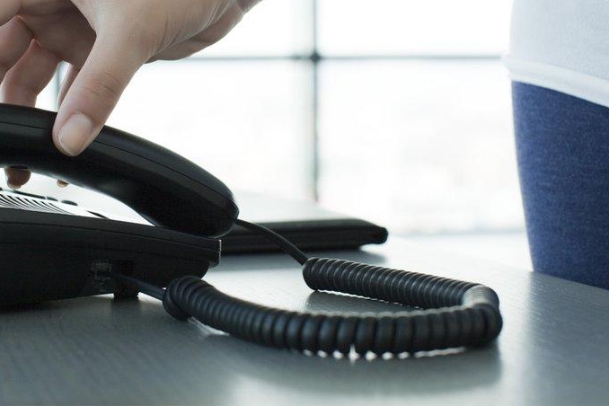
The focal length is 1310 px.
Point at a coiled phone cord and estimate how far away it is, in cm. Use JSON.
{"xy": [344, 330], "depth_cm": 49.7}
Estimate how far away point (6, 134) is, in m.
0.589
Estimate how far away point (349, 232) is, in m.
0.801
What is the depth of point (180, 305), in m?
0.569
